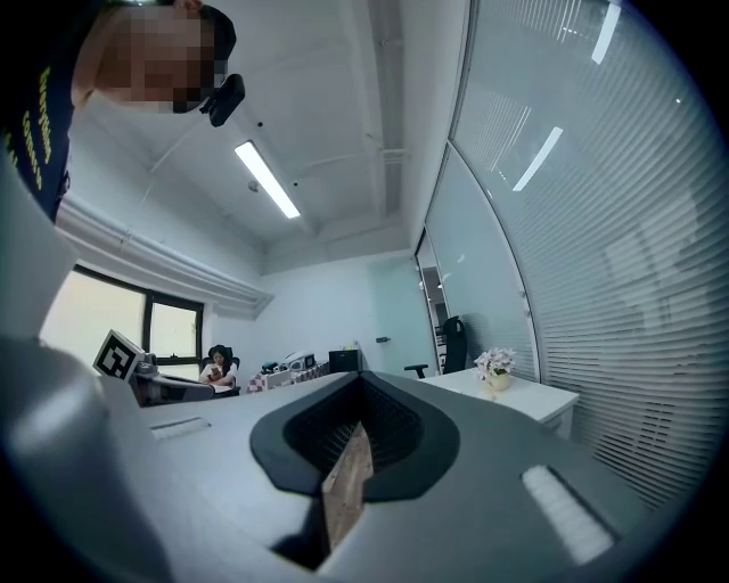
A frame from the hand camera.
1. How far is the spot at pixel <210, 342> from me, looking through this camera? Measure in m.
About 2.02 m
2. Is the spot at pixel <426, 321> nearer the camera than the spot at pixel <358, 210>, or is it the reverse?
The spot at pixel <426, 321>
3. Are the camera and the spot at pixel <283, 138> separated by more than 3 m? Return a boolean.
False
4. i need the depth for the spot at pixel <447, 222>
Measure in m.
About 1.48 m
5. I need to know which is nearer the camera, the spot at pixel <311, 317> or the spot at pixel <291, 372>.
The spot at pixel <291, 372>
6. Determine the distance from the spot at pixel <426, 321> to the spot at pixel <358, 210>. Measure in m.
About 2.54 m
